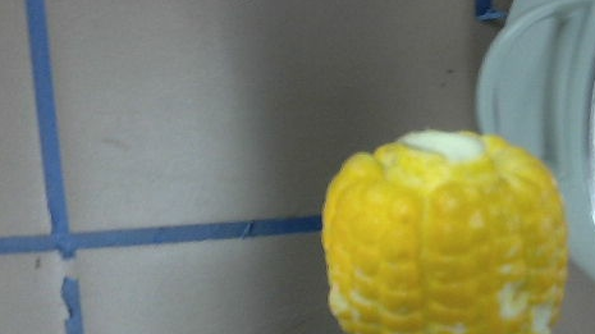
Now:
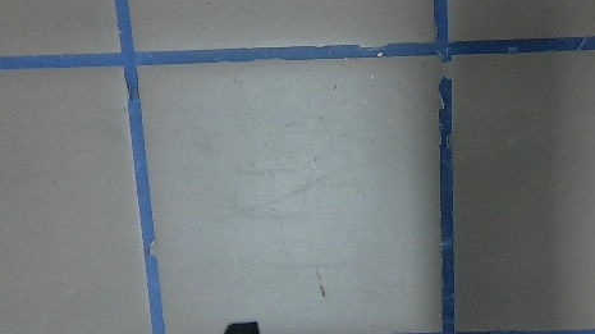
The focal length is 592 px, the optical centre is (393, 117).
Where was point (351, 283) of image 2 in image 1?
out of view
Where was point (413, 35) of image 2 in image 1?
[21, 235]
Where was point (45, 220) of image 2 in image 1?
out of view
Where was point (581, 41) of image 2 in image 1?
[245, 234]
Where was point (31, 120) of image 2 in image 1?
out of view
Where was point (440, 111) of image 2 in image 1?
[68, 328]
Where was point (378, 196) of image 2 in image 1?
out of view
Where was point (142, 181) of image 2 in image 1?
out of view
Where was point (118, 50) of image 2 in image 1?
out of view
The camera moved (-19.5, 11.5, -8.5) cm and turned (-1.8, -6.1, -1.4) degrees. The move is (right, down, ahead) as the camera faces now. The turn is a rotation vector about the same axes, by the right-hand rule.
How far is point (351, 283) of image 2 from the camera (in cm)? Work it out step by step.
In image 1: out of view, so can't triangulate
Depth ≈ 48.8 cm
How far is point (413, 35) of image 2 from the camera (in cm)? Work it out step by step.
In image 1: (21, 235)
Lens distortion: small
Without the rotation = (21, 235) rotated by (1.8, 6.1, 1.4) degrees = (103, 202)
Parallax in x = 103 - 413 = -310 px
Pixels from centre = 103 - 393 = -290 px
Depth = (focal length * move right - pixels from centre * move ahead) / parallax = (592 * (-19.5) - (-290) * (-8.5)) / (-310) = (-11544 - 2465) / (-310) = -14009 / (-310) = 45.2 cm
